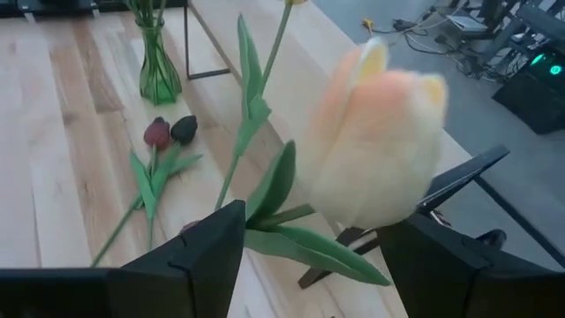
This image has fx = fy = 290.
Horizontal move in the image needed to bring the black tulip at 184,129 to the cream tulip at 375,142: right.
the black tulip at 184,129 is the destination; in depth from the camera, the cream tulip at 375,142 goes farther
Relative to the cream tulip at 375,142, the maroon tulip at 157,132 is on the left in the image.
